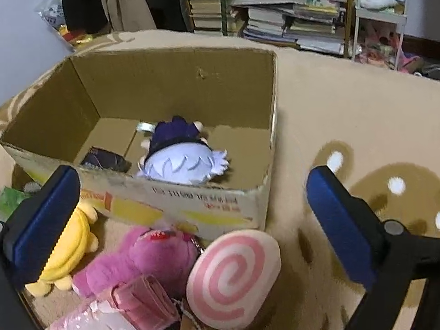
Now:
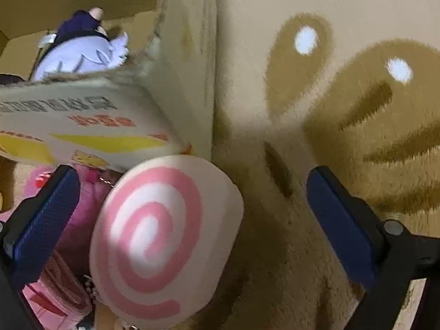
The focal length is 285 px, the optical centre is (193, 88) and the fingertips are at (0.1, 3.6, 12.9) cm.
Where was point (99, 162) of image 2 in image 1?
[193, 229]
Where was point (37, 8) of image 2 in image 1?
[134, 103]
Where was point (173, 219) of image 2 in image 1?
[247, 264]
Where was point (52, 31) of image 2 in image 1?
[146, 123]
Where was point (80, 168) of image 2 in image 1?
[176, 232]
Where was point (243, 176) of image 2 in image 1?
[282, 248]
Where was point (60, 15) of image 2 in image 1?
[156, 114]
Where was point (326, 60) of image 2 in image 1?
[346, 177]
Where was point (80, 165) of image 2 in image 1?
[175, 229]
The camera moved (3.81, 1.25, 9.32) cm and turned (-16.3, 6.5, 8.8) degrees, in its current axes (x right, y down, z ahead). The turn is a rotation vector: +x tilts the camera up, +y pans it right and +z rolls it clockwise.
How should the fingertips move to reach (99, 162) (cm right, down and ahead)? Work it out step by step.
Match in image 1: (193, 229)
Lens distortion: too large to triangulate
Estimated depth ≈ 14.4 cm
Right of the camera ≈ -5.1 cm
Down from the camera ≈ 4.0 cm
From the fingertips = (right, down, depth) - fingertips = (-5.1, 4.0, 14.4) - (0.1, 3.6, 12.9) = (-5.2, 0.4, 1.5) cm
Between the fingers? no
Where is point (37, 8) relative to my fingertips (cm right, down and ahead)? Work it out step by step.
Match in image 1: (134, 103)
Lens distortion: too large to triangulate
Estimated depth ≈ 23.3 cm
Right of the camera ≈ -14.8 cm
Down from the camera ≈ -7.6 cm
From the fingertips = (right, down, depth) - fingertips = (-14.8, -7.6, 23.3) - (0.1, 3.6, 12.9) = (-14.9, -11.2, 10.4) cm
Between the fingers? no
